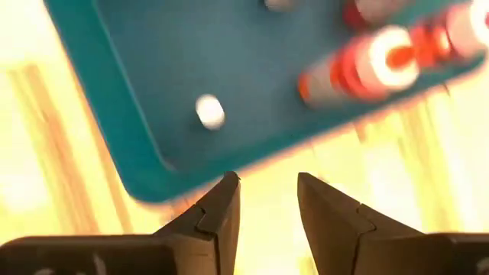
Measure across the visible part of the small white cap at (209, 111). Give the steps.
Actual span ≈ 1.7 cm
Opposite edges: (199, 117), (221, 106)
Apparent span = √((221 - 199)² + (117 - 106)²) = 25 px
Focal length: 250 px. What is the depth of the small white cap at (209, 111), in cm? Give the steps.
Distance from the camera = focal length · actual span / apparent span = 250 · 1.7 / 25 = 17.0 cm
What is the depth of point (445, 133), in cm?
23.8
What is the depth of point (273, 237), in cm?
21.9
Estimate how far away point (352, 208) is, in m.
0.072
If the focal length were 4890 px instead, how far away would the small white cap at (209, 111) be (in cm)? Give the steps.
Distance from the camera = focal length · actual span / apparent span = 4890 · 1.7 / 25 = 332.5 cm
